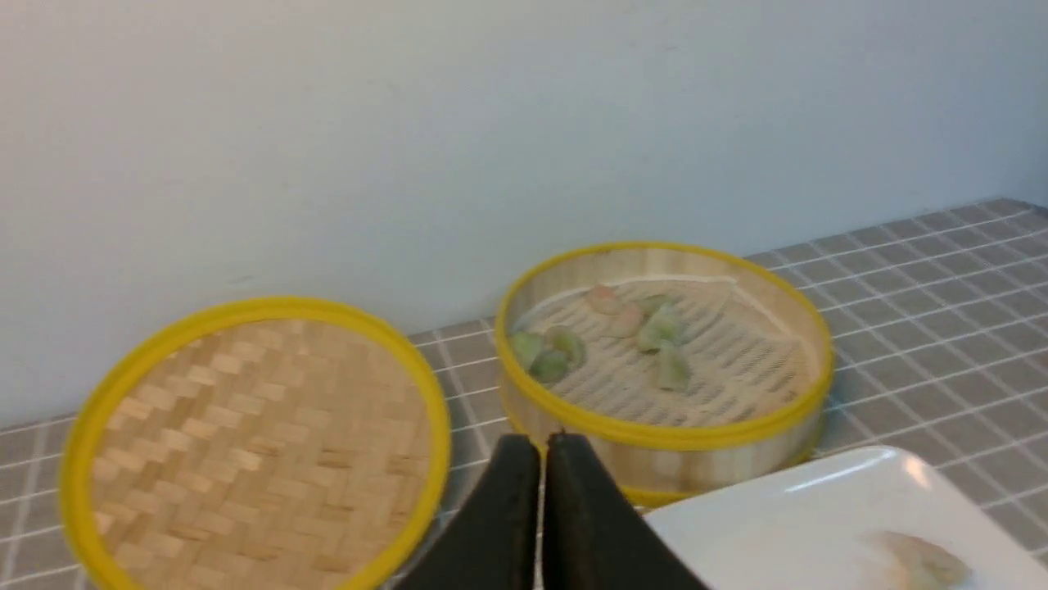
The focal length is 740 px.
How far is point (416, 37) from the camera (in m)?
0.568
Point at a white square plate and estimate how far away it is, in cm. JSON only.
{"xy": [786, 508], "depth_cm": 50.8}
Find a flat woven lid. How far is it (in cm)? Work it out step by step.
Location: (255, 443)
Opposite edges: (68, 443), (450, 443)
Size in the image = 450 - 68 = 382 px
True size: about 26.4 cm
Distance from the camera = focal length * true size / size in the image = 740 * 26.4 / 382 = 51.1 cm
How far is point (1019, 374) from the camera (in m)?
0.660
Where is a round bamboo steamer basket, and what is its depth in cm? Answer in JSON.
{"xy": [720, 434], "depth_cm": 49.0}
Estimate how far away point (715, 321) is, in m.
0.650
